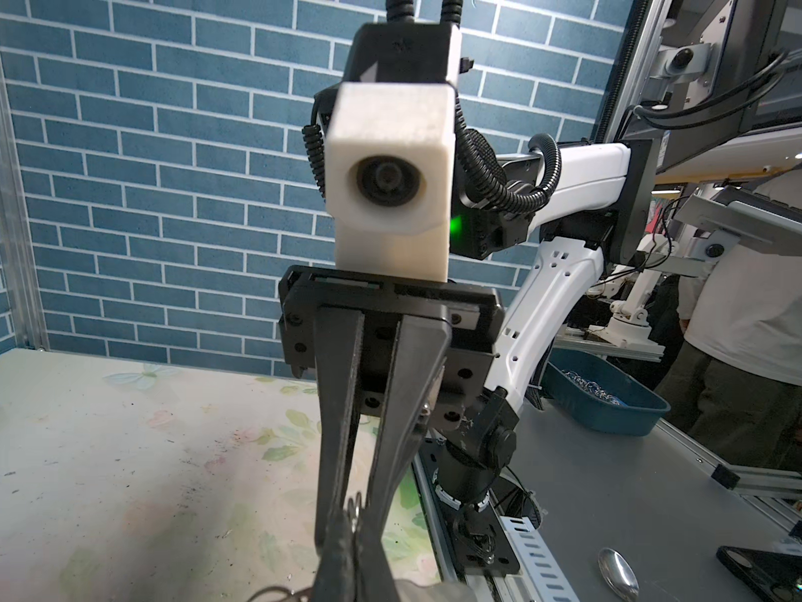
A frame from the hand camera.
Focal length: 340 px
[INFO] tool tip to the spoon along axis: 14.6 centimetres
[INFO] the spoon L-R distance from jaws: right: 28.1 centimetres
